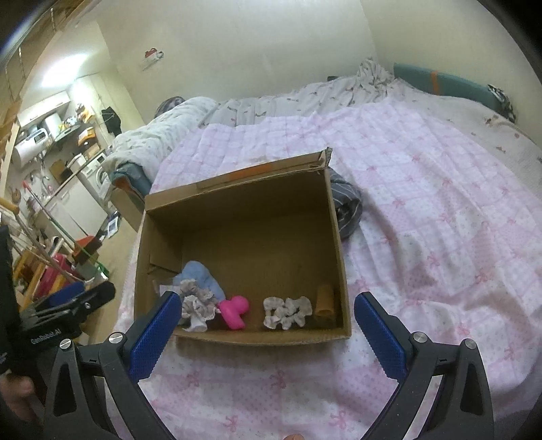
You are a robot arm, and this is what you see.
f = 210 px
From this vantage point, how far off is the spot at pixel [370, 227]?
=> 32.6 cm
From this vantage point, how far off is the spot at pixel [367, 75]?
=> 101.7 cm
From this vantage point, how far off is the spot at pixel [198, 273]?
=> 30.1 cm
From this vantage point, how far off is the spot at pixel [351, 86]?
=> 103.6 cm
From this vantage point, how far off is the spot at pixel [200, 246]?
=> 36.0 cm
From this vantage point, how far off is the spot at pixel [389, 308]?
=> 23.6 cm
